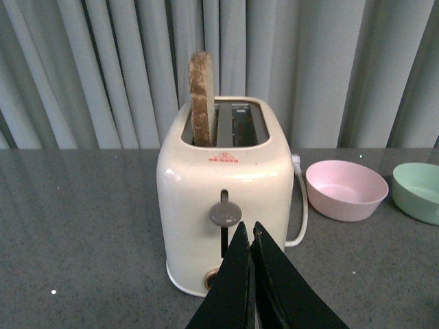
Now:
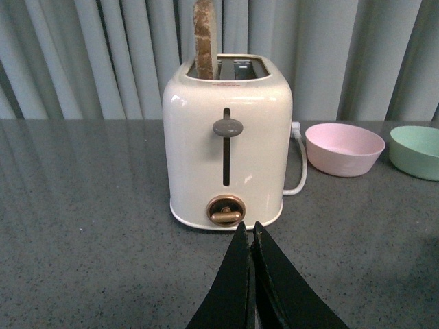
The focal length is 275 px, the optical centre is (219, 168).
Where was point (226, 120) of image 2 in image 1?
[224, 206]
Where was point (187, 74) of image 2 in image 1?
[182, 135]
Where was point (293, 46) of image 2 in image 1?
[293, 75]
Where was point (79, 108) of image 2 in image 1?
[73, 136]
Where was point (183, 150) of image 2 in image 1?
[179, 225]
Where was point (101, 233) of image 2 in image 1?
[94, 298]
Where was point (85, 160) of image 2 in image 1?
[79, 202]
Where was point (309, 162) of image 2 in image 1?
[309, 203]
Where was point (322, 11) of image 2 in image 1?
[321, 42]
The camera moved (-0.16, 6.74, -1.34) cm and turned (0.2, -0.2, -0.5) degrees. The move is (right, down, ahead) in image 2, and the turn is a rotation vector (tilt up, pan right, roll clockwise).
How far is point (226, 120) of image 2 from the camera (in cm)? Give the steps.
Match in image 1: (224, 206)
Lens distortion: small
Corrected for the turn = (224, 206) rotated by (-0.2, 0.2, 0.5) degrees = (225, 207)
Disparity in y = 207 − 120 = 87 px
Pixels from centre = 207 − 168 = 39 px
Depth = (focal length × move down − pixels from centre × move ahead) ÷ disparity = (275 × 6.74 − 39 × (-1.34)) ÷ 87 = (1853.5 − (-52.26)) ÷ 87 = 1905.76 ÷ 87 = 21.9 cm
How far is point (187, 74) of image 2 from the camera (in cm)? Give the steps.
Match in image 1: (182, 135)
Lens distortion: small
Corrected for the turn = (182, 135) rotated by (-0.2, 0.2, 0.5) degrees = (183, 136)
Disparity in y = 136 − 74 = 62 px
Pixels from centre = 136 − 168 = -32 px
Depth = (focal length × move down − pixels from centre × move ahead) ÷ disparity = (275 × 6.74 − (-32) × (-1.34)) ÷ 62 = (1853.5 − 42.88) ÷ 62 = 1810.62 ÷ 62 = 29.2 cm
